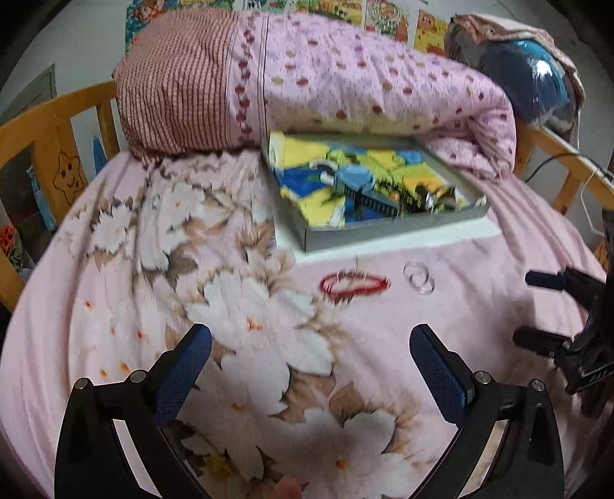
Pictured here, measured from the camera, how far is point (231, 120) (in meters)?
0.321

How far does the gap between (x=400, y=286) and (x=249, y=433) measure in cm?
18.3

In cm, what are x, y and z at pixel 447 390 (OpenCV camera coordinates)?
(5.1, 4.8, 6.5)

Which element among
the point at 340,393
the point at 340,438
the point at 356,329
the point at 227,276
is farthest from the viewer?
the point at 227,276

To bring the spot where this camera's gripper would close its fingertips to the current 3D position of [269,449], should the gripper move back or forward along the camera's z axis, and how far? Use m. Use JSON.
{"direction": "back", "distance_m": 0.020}

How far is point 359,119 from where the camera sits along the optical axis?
35.7 cm

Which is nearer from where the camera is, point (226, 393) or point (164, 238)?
point (226, 393)

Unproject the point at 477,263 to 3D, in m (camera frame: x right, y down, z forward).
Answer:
(0.220, 0.006, 0.248)

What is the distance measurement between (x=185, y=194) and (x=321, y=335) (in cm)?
26.6

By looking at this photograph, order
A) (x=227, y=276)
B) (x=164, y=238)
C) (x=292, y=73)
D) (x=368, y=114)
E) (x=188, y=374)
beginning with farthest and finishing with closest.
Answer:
(x=368, y=114) → (x=292, y=73) → (x=164, y=238) → (x=227, y=276) → (x=188, y=374)

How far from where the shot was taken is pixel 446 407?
6.3 cm

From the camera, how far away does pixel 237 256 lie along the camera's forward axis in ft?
0.723

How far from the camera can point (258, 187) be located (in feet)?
1.009

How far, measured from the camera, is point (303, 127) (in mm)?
363

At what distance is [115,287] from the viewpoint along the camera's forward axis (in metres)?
0.170

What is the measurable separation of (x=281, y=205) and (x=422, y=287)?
192mm

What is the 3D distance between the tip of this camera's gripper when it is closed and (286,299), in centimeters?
6.8

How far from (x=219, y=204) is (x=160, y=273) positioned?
134mm

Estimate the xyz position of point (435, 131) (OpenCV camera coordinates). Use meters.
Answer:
(0.299, -0.299, 0.439)

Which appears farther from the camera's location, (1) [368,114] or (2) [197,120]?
(1) [368,114]

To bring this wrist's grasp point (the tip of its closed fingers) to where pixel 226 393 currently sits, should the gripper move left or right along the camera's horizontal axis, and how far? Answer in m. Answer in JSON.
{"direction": "left", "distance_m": 0.055}

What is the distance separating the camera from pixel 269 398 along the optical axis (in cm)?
13.4

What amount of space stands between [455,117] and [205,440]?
61.7 centimetres

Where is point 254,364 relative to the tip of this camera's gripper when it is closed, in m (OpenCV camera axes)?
(-0.038, 0.041, 0.022)

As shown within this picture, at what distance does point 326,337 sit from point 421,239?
0.597 ft

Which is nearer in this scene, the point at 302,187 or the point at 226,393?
the point at 226,393

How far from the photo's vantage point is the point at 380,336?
0.177m
